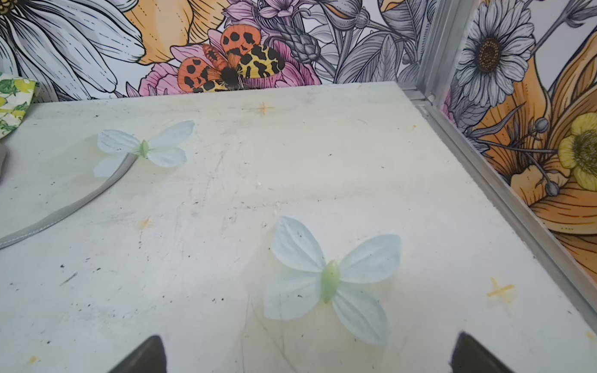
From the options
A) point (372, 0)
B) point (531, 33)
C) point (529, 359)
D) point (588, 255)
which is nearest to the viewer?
point (529, 359)

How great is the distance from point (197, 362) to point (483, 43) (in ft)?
1.461

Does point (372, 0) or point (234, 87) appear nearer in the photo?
point (372, 0)

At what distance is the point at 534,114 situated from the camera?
0.303 metres

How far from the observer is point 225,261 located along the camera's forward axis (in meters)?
0.222

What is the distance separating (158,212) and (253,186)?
0.276 ft

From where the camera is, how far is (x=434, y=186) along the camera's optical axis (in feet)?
0.905

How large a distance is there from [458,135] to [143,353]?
0.432 metres

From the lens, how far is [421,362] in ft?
0.566

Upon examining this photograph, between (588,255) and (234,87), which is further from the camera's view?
(234,87)

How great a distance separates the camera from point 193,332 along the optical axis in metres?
0.187

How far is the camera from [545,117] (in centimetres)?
29.1

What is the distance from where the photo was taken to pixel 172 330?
0.188 m

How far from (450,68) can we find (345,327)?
397mm

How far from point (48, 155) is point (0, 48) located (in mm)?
176

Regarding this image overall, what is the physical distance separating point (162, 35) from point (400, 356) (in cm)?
42.1

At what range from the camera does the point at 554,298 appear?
0.198m

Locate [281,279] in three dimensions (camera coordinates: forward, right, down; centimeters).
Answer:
(21.2, -1.2, 6.4)

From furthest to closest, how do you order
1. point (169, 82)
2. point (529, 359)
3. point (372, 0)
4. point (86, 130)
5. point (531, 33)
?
point (169, 82)
point (372, 0)
point (86, 130)
point (531, 33)
point (529, 359)

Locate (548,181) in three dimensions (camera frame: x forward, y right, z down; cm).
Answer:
(29.4, 26.4, -0.5)

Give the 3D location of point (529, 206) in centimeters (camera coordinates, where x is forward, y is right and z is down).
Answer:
(32.0, 26.4, 2.2)

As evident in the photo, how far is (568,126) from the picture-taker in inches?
10.59

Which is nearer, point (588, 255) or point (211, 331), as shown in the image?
point (211, 331)
